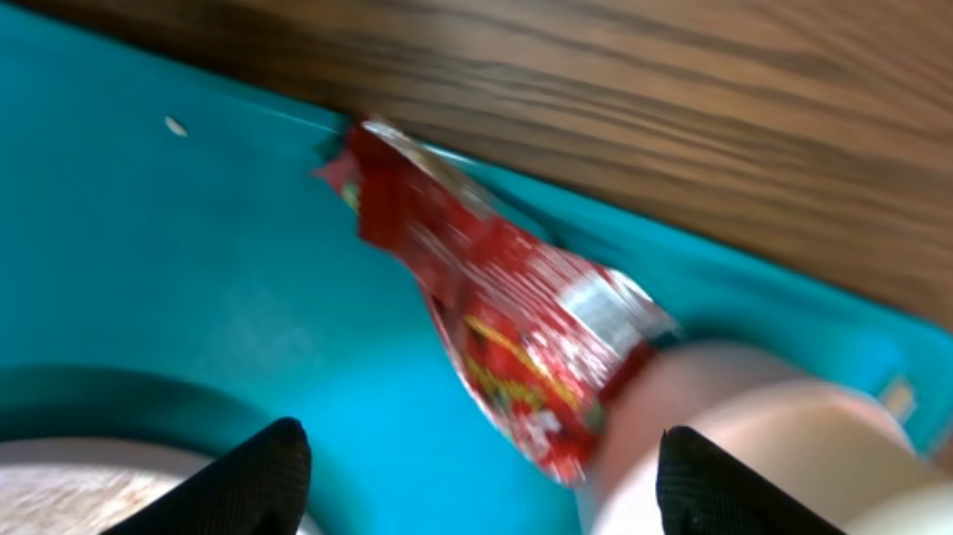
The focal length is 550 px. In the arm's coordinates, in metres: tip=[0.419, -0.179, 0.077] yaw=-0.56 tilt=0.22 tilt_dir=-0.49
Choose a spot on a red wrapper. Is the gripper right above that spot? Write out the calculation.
Red wrapper: pixel (545, 320)
Going straight down, the gripper lands at: (436, 281)
Gap right in the picture: about 0.033 m
Gap up in the picture: about -0.017 m
Picture right, in the arm's axes = (cos(yaw), sin(yaw)) = (cos(-0.56), sin(-0.56)) = (0.847, -0.531)
Picture up, in the arm's axes = (-sin(yaw), cos(yaw)) = (0.531, 0.847)
Move = gap right * picture right + gap up * picture up = 0.033 * (0.847, -0.531) + (-0.017) * (0.531, 0.847) = (0.019, -0.032) m
Target = tip + move = (0.419, -0.179) + (0.019, -0.032) = (0.438, -0.211) m
Length of the move = sqrt(0.019^2 + (-0.032)^2) = 0.037 m
Lined up (within 0.02 m)? 0.037 >= 0.02, so no
